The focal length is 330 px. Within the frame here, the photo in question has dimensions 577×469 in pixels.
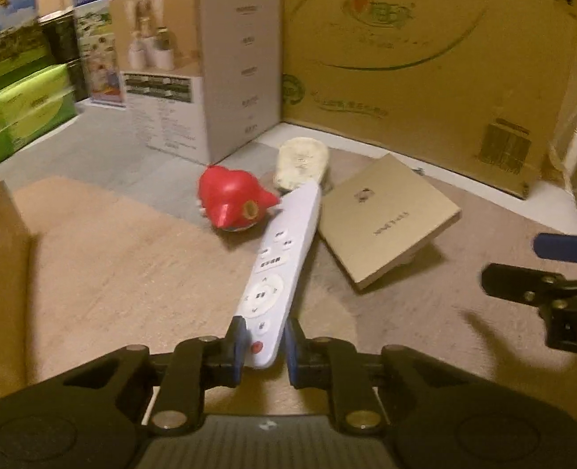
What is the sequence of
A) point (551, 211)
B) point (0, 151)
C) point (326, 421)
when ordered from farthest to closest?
1. point (0, 151)
2. point (551, 211)
3. point (326, 421)

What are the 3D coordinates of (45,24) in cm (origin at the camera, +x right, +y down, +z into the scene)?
(-40.0, -36.4, 36.2)

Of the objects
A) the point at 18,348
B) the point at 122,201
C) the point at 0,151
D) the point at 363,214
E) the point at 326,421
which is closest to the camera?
the point at 326,421

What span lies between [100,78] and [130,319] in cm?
44.3

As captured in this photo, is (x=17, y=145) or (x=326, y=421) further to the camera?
(x=17, y=145)

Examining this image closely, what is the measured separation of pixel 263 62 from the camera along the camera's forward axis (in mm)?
319

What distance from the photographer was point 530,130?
0.854ft

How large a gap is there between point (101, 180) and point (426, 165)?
1.128ft

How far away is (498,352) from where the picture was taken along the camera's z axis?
17.6 cm

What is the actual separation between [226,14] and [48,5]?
5.392 ft

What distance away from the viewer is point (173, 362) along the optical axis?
8.5 cm

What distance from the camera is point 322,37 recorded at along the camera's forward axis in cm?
30.9

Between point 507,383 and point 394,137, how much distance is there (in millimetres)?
273

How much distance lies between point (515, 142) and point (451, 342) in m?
0.230

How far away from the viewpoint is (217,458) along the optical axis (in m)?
0.048

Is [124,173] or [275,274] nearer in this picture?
[275,274]

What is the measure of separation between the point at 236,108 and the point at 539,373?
1.130 feet

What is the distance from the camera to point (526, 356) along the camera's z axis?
0.564ft

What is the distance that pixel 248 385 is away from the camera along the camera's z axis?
0.161 m

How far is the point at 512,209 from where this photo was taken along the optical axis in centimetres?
29.1

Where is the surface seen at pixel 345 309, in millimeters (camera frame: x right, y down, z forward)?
(36, 46, 201)

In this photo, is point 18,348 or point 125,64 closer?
point 18,348

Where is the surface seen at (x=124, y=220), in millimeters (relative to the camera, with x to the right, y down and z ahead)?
(-136, -13, 253)
